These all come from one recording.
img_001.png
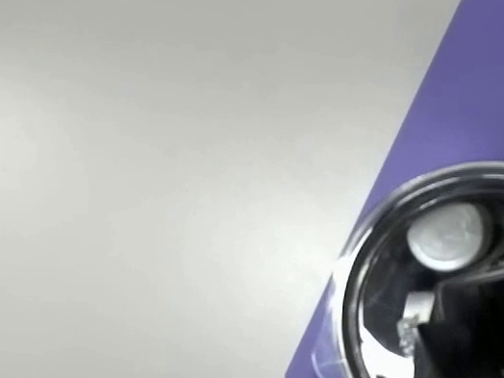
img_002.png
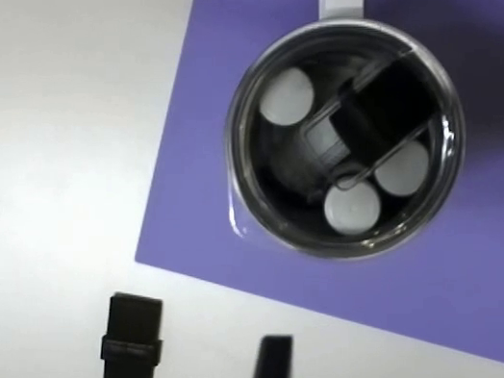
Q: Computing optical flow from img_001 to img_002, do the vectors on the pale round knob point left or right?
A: left
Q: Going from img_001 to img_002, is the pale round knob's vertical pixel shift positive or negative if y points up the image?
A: positive
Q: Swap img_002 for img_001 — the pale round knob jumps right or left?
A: right
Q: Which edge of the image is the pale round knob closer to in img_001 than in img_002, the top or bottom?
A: bottom
